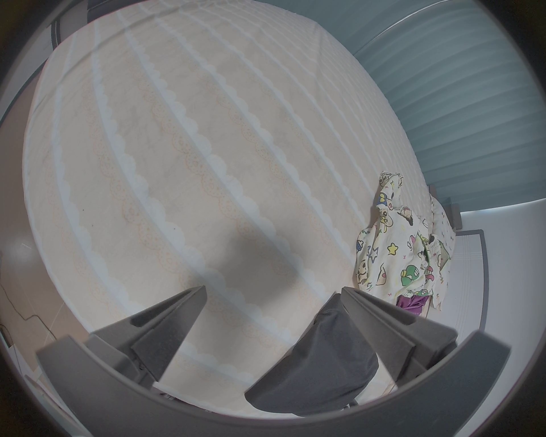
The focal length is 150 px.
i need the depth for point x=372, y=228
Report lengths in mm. about 237 mm
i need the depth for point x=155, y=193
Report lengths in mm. about 115 mm
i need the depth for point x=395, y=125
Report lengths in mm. about 557 mm
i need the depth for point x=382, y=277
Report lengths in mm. about 222 mm
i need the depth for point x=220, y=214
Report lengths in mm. about 142 mm
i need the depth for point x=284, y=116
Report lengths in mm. about 195 mm
